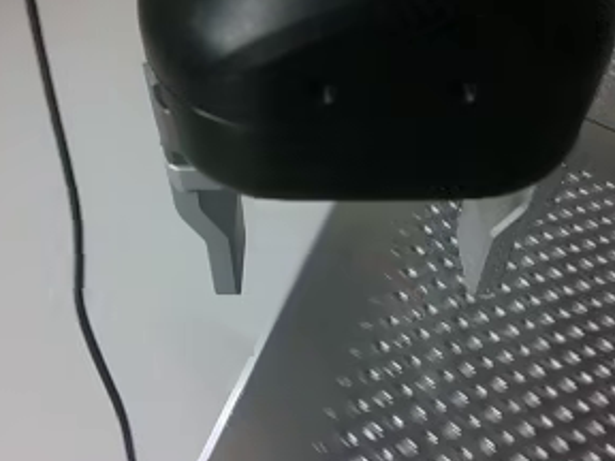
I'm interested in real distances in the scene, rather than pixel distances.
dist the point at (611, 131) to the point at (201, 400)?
Around 16.1 in, point to point.

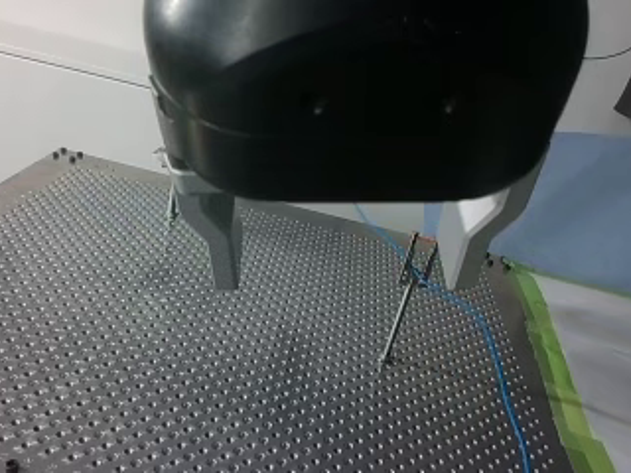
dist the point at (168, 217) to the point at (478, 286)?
Around 19.4 in, point to point.

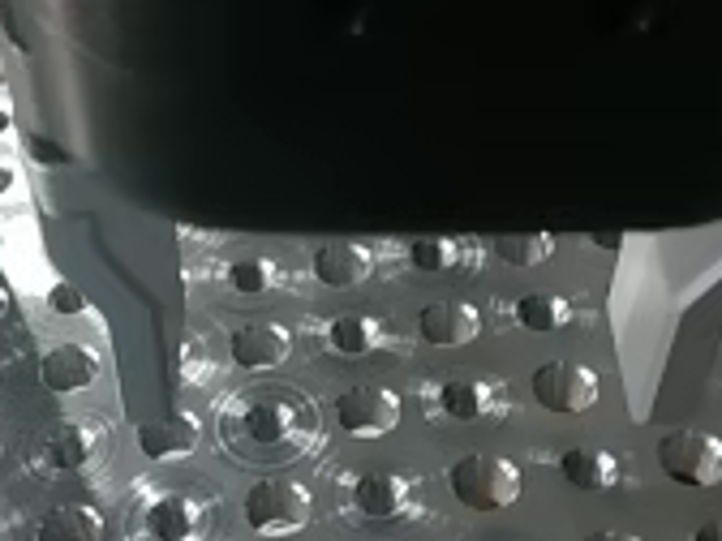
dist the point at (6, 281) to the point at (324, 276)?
Around 2.0 in, point to point.

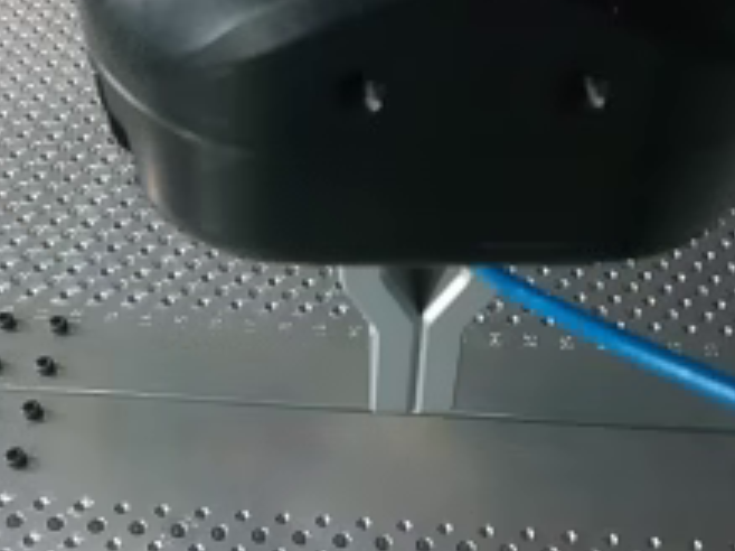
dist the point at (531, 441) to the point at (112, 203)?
Around 11.9 in, point to point.

